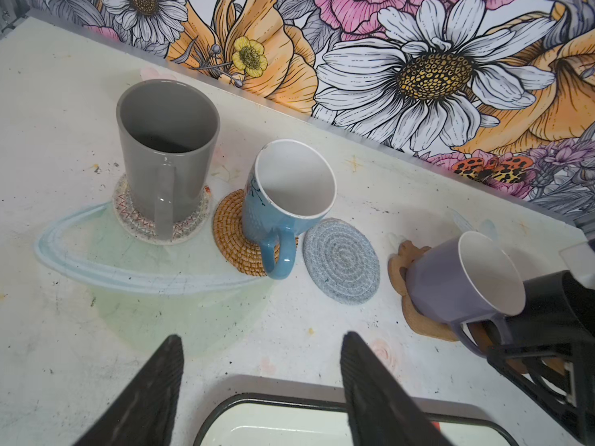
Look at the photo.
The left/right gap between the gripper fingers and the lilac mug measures 0.216 meters to the right.
